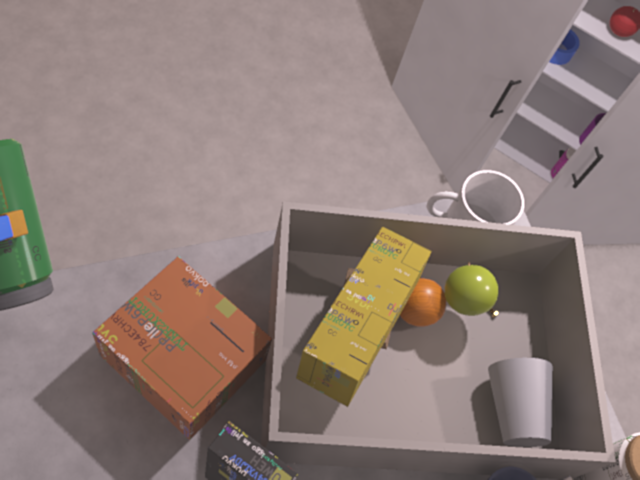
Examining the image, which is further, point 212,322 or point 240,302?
point 240,302

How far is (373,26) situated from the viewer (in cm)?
251.5

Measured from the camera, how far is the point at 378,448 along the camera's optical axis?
0.830 meters

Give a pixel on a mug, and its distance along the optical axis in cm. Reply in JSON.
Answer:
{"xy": [483, 200], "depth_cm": 111.5}

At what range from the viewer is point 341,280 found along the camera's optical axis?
1041 millimetres

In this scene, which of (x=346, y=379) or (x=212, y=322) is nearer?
(x=346, y=379)

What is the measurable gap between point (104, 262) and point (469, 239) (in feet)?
1.610

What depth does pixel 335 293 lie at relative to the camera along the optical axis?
103.0cm

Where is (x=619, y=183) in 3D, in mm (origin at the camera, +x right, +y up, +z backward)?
(767, 145, -1915)

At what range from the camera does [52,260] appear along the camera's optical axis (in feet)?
6.443

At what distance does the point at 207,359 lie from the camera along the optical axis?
0.876m

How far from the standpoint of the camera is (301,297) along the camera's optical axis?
3.346ft

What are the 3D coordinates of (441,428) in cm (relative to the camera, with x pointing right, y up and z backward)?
(15.7, -24.4, -96.6)

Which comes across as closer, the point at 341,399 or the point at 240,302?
the point at 341,399

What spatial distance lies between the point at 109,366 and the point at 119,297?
9.4 centimetres

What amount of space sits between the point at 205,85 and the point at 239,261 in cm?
138.2

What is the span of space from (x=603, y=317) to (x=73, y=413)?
65.34 inches

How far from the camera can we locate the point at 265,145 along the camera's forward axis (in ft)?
7.319
